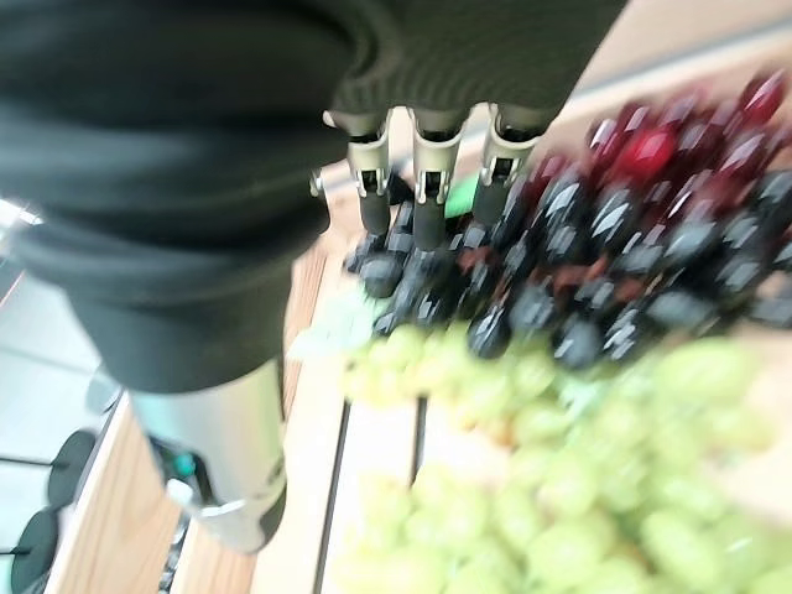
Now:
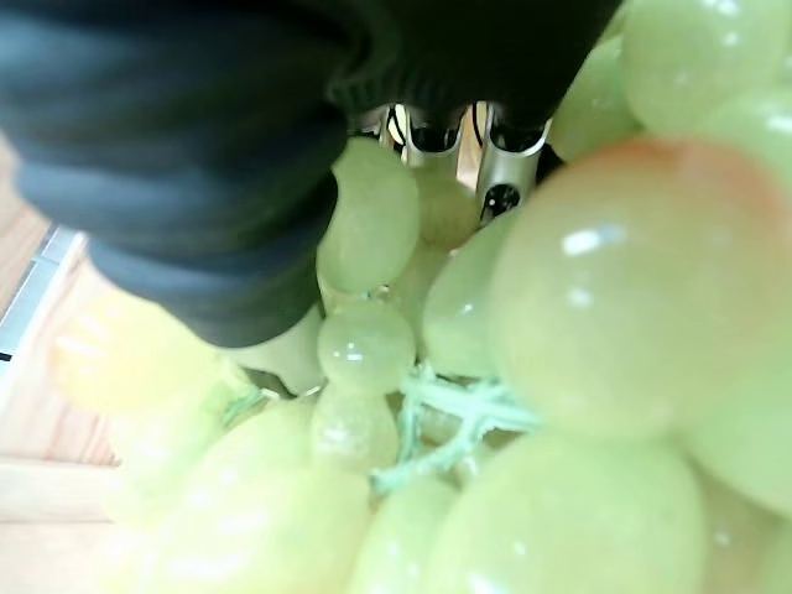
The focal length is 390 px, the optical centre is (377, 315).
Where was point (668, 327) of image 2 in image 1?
out of view
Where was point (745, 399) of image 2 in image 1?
out of view
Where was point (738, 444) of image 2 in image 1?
out of view
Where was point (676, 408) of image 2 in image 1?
out of view
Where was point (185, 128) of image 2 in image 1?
on the gripper
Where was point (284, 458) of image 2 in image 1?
out of view
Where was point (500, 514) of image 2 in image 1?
out of view
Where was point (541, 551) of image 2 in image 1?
out of view
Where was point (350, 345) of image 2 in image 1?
out of view
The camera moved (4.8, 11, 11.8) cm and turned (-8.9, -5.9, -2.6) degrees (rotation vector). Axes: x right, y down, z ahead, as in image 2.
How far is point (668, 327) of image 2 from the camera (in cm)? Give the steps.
Same point in image 1: out of view, so can't triangulate
Depth by eye ≈ 6.2 cm
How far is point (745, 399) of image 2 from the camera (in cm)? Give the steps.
Same point in image 1: out of view, so can't triangulate
Depth by eye ≈ 6.3 cm
